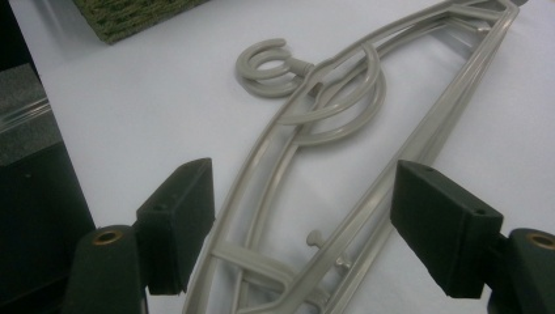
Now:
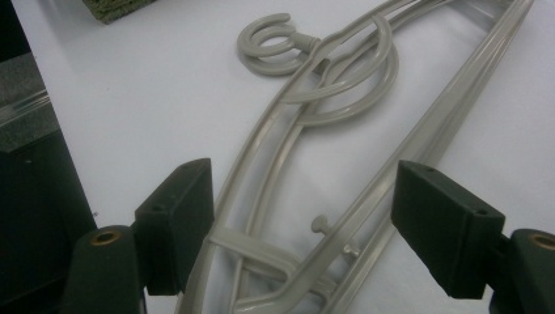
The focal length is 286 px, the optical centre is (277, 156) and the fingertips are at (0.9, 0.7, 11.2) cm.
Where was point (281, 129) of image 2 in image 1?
[277, 149]
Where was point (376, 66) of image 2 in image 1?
[366, 89]
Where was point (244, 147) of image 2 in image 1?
[243, 165]
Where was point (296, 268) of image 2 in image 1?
[293, 280]
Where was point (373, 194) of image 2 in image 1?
[365, 208]
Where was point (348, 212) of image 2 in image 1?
[342, 225]
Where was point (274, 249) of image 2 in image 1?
[272, 261]
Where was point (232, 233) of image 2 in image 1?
[232, 246]
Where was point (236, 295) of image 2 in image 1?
[236, 305]
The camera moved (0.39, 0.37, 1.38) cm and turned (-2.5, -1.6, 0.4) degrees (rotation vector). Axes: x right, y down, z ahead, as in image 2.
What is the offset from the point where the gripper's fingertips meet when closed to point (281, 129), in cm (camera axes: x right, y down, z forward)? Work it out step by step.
Match in image 1: (277, 149)
Lens distortion: small
Corrected for the turn = (277, 149) rotated by (2.5, 1.6, -0.4) degrees = (285, 136)
Shift in y = 136 - 129 = 7 px, too small to triangulate
Estimated depth ≈ 21.7 cm
Right of the camera = (x - centre x) × depth / focal length = (281 - 277) × 21.7 / 286 = 0.3 cm
Down from the camera = (y - centre y) × depth / focal length = (129 - 156) × 21.7 / 286 = -2.0 cm
From the fingertips = (right, down, depth) - fingertips = (0.3, -2.0, 21.7) - (0.9, 0.7, 11.2) = (-0.6, -2.7, 10.5) cm
Between the fingers? no
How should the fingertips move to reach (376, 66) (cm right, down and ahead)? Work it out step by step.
Match in image 1: (366, 89)
Lens distortion: small
Corrected for the turn = (366, 89) rotated by (2.5, 1.6, -0.4) degrees = (375, 74)
Shift in y = 74 - 66 = 8 px, too small to triangulate
Estimated depth ≈ 21.0 cm
Right of the camera = (x - centre x) × depth / focal length = (376 - 277) × 21.0 / 286 = 7.3 cm
Down from the camera = (y - centre y) × depth / focal length = (66 - 156) × 21.0 / 286 = -6.6 cm
From the fingertips = (right, down, depth) - fingertips = (7.3, -6.6, 21.0) - (0.9, 0.7, 11.2) = (6.4, -7.3, 9.8) cm
Between the fingers? no
